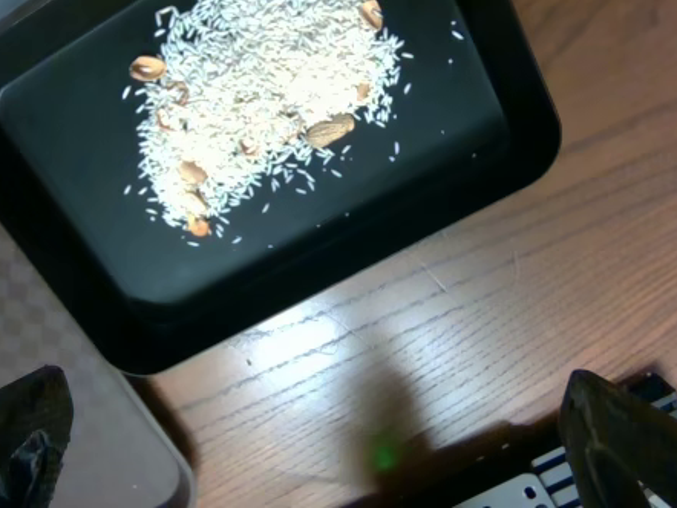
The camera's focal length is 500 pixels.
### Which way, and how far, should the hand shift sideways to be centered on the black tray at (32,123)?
15.6 cm left

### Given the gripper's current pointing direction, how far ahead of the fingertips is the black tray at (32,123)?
20.4 cm

